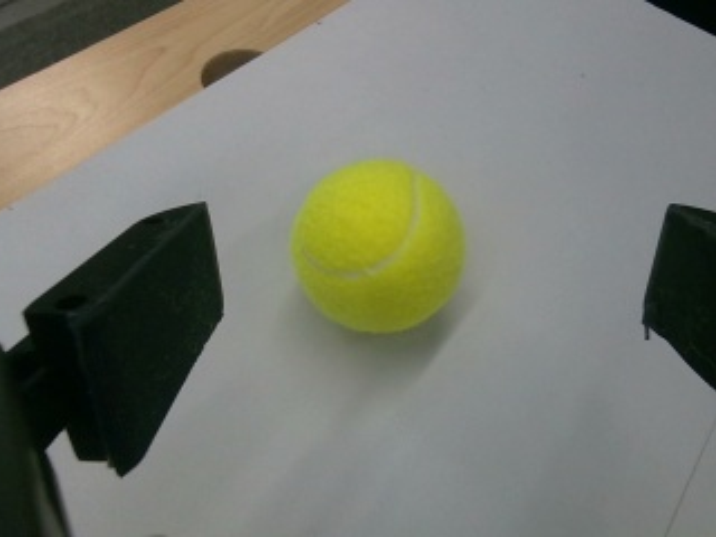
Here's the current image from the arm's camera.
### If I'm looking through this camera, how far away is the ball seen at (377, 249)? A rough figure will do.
160 mm

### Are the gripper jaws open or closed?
Open

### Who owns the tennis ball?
I can't tell from the photo who owns it.

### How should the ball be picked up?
Center the jaws on either side of it and close them gently so it doesn't roll away.

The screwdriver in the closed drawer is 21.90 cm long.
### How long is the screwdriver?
21.90 cm

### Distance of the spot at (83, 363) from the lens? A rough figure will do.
66 mm

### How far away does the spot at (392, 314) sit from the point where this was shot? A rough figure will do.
170 mm

